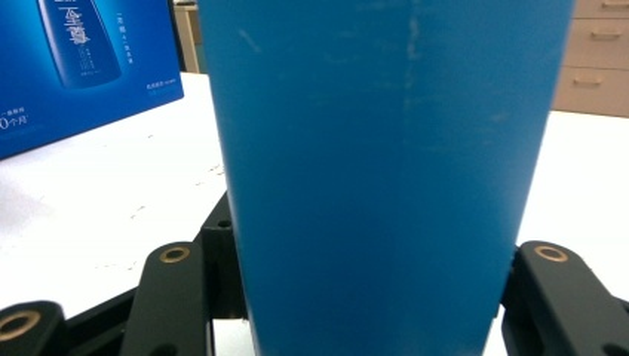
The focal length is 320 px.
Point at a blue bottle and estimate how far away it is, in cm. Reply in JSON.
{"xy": [79, 43], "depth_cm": 33.5}
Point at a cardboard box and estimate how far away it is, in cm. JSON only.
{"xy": [91, 63], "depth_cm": 34.8}
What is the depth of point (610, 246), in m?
0.180
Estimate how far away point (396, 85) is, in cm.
4.2
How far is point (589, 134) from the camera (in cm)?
32.3
